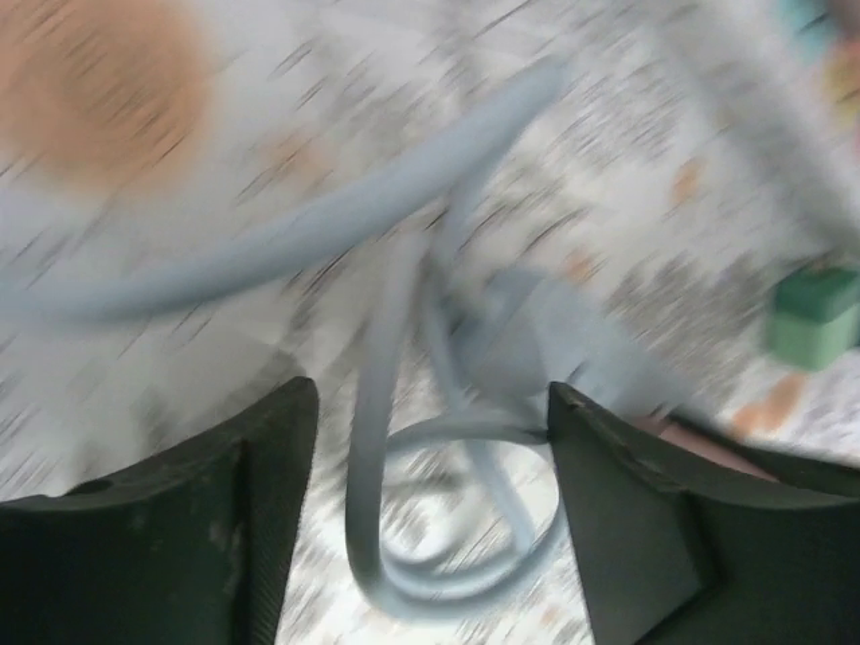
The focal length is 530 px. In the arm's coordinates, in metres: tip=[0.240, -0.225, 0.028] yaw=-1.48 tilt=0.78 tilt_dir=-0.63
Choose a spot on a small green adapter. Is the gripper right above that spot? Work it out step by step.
Small green adapter: pixel (813, 325)
Where the gripper would land: (398, 368)
Gap right in the image ≈ 0.217 m
Gap up in the image ≈ -0.018 m (as if seen from straight overhead; perspective puts the point's pixel above the landing spot)
Image right, in the arm's axes = (cos(yaw), sin(yaw)) = (cos(-1.48), sin(-1.48)) = (0.091, -0.996)
Image up, in the arm's axes = (-sin(yaw), cos(yaw)) = (0.996, 0.091)
Move = gap right × image right + gap up × image up = 0.217 × (0.091, -0.996) + (-0.018) × (0.996, 0.091) = (0.002, -0.218) m
New position = tip + move = (0.240, -0.225) + (0.002, -0.218) = (0.242, -0.443) m
Length of the move = √(0.002² + (-0.218)²) = 0.218 m
Lined up (within 0.02 m)? 0.218 ≥ 0.02, so no
